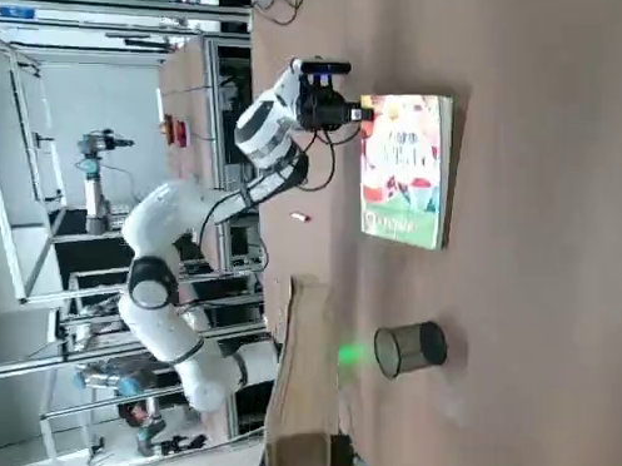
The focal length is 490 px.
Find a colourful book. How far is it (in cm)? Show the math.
Pixel: (407, 138)
Endpoints: (404, 241), (407, 95)
Size in the image = √((407 − 404)² + (241 − 95)²) = 146 px
Physical size ≈ 25.2 cm
Depth = focal length × physical size ÷ size in the image = 490 × 25.2 ÷ 146 = 84.6 cm
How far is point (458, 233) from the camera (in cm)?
76.6
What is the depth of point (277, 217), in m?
1.693
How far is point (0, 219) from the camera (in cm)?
216.3
